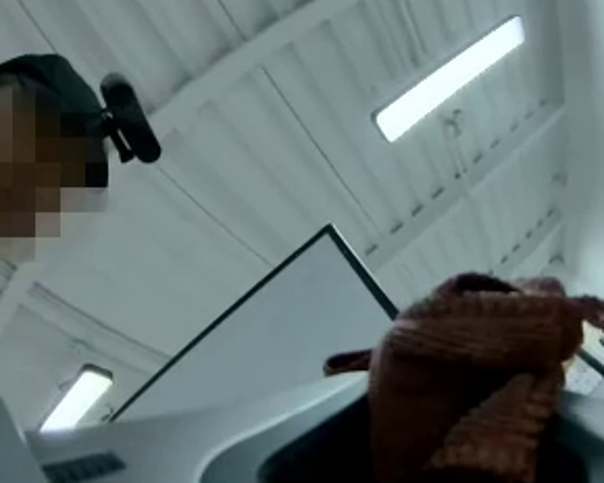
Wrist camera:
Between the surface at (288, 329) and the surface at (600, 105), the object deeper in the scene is the surface at (600, 105).
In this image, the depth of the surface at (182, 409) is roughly 0.72 m.
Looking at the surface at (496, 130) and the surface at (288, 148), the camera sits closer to the surface at (288, 148).
